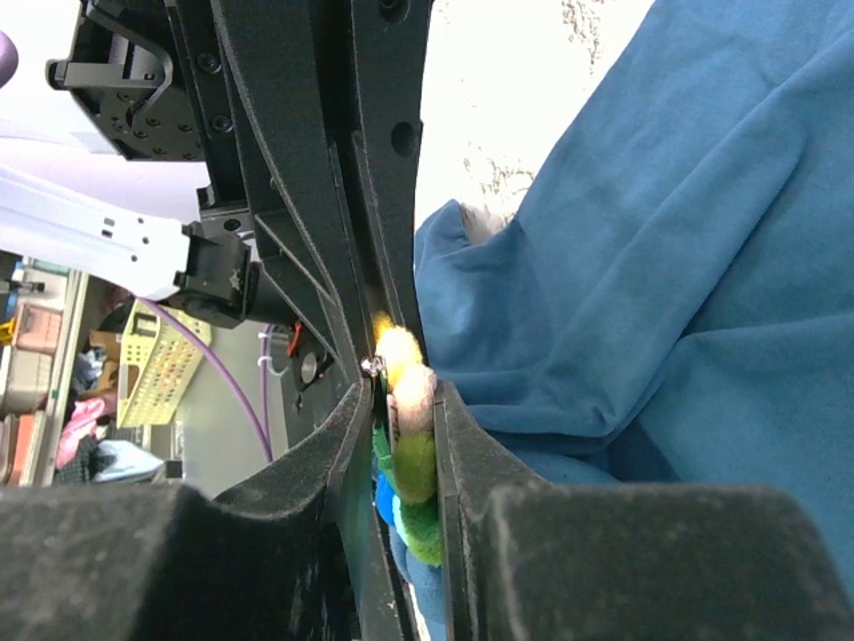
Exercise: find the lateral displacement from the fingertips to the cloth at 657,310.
Right 104 millimetres
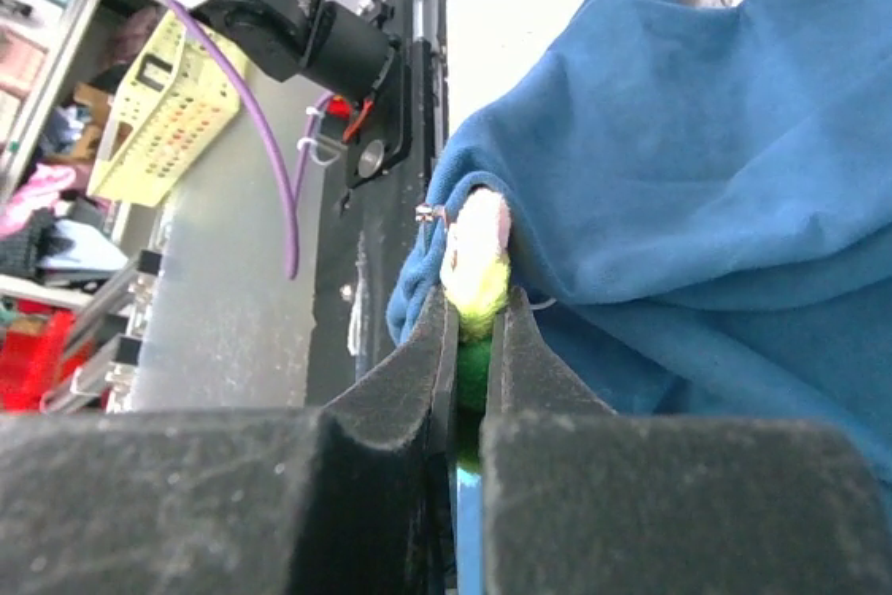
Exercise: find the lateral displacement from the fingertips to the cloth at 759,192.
Right 89 millimetres
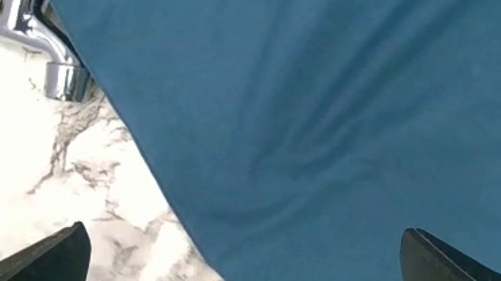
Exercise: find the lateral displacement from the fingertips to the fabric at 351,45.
Right 48 millimetres
